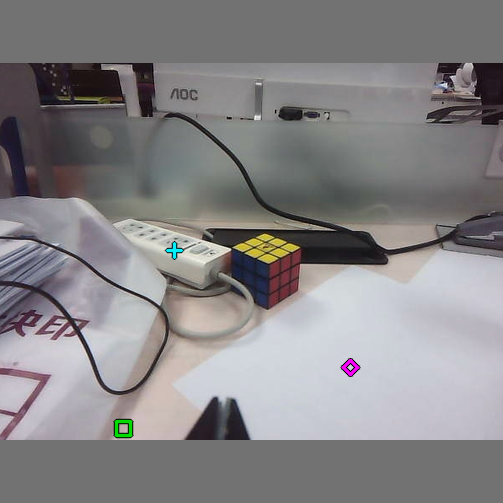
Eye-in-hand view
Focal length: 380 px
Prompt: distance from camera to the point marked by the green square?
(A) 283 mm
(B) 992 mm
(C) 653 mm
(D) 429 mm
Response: (A)

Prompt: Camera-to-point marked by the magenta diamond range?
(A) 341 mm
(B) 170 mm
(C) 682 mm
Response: (A)

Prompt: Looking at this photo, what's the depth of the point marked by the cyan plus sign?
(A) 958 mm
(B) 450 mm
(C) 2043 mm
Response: (B)

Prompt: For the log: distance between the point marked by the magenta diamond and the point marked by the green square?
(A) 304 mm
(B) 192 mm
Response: (B)

